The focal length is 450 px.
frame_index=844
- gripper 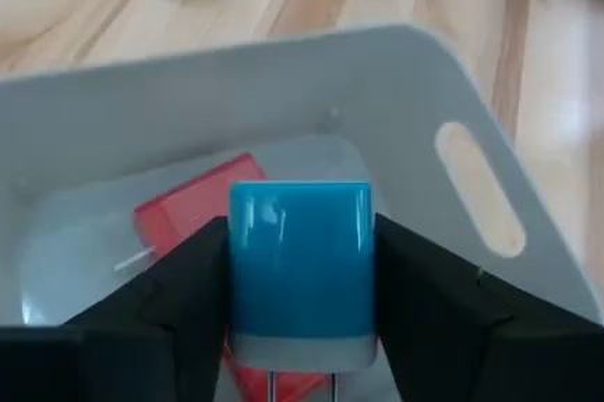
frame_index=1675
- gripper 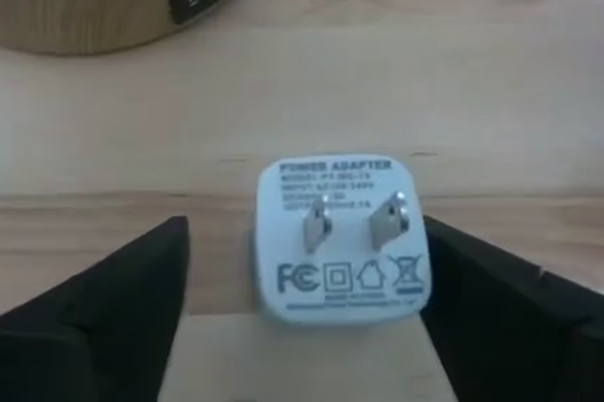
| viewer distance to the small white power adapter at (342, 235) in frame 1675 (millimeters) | 86 |
